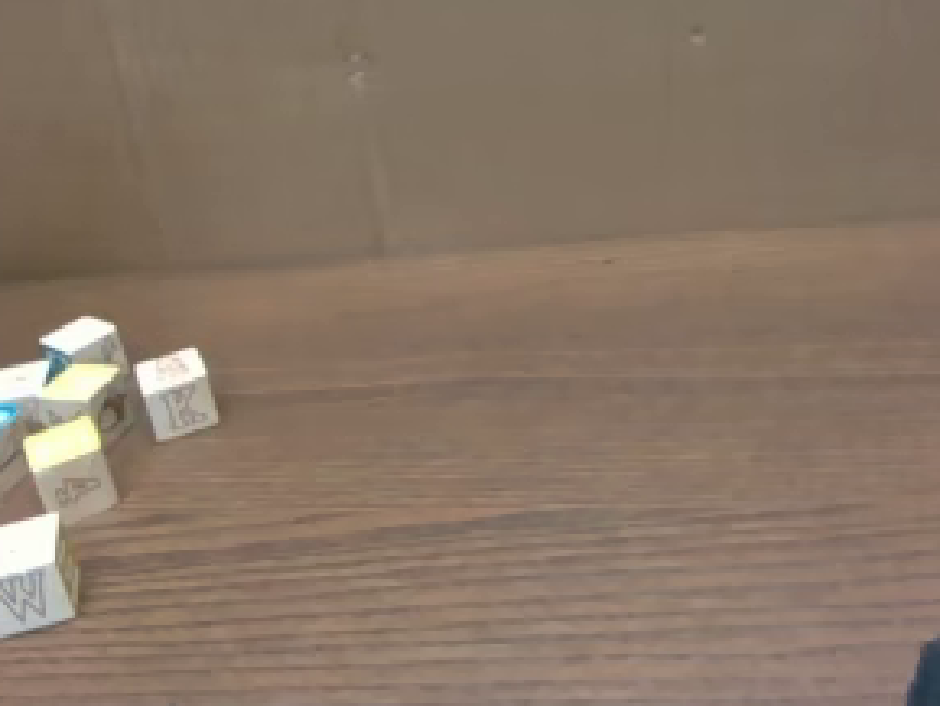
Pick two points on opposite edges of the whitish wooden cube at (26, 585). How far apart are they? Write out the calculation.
Real span ≈ 3.9 cm
Endpoints: (11, 523), (36, 624)
Apparent span = √((36 - 11)² + (624 - 523)²) = 104 px
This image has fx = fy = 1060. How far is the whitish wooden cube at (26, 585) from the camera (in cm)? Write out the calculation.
Depth = focal length · real span / apparent span = 1060 · 3.9 / 104 = 39.8 cm
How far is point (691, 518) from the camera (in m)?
0.389
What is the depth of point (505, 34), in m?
0.590
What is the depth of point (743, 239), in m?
0.603
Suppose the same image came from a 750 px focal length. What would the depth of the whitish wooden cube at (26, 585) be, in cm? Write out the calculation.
Depth = focal length · real span / apparent span = 750 · 3.9 / 104 = 28.1 cm
